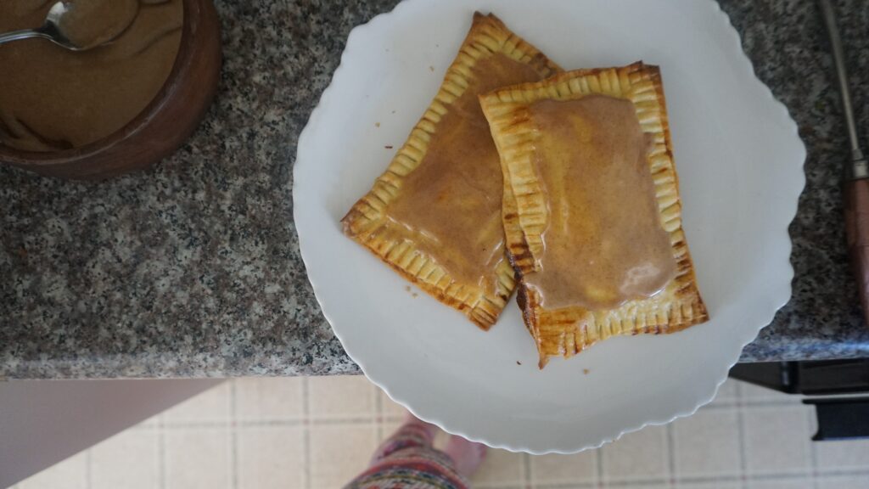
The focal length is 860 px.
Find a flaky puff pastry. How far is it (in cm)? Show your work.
Pixel: (451, 182)
Edge pixels: (428, 292), (490, 15)
Size in pixels = √((490 − 428)² + (292 − 15)²) = 284 px
True size ≈ 14.2 cm
Depth = focal length × true size ÷ size in pixels = 860 × 14.2 ÷ 284 = 43.0 cm
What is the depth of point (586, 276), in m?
0.415
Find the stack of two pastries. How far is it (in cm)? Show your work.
Pixel: (538, 197)
Edge pixels: (418, 124), (708, 317)
Size in pixels = √((708 − 418)² + (317 − 124)²) = 348 px
True size ≈ 17.1 cm
Depth = focal length × true size ÷ size in pixels = 860 × 17.1 ÷ 348 = 42.3 cm
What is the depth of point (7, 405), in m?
0.484
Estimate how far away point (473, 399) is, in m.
0.436
